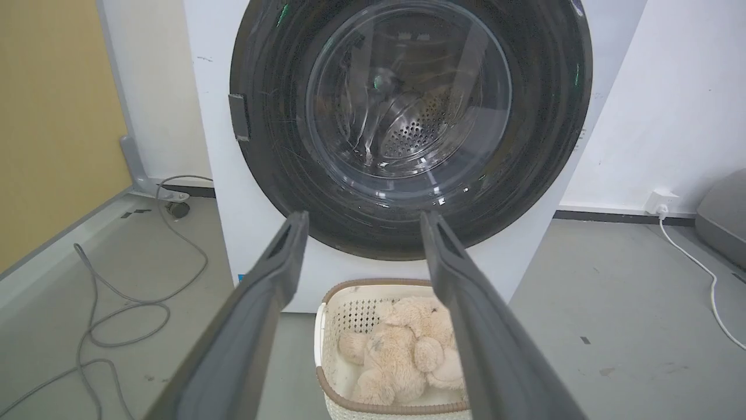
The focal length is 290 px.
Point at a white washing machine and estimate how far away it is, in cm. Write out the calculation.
Pixel: (392, 108)
Endpoints: (209, 156), (580, 156)
Size in pixels = 580 − 209 = 371 px
Real size ≈ 60.5 cm
Distance from the camera = focal length × real size / size in pixels = 290 × 60.5 / 371 = 47.3 cm
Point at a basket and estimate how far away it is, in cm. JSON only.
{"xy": [345, 312], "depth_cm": 58.7}
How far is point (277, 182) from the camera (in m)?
0.443
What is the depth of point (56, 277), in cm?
69.9
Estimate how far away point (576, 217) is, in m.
1.152
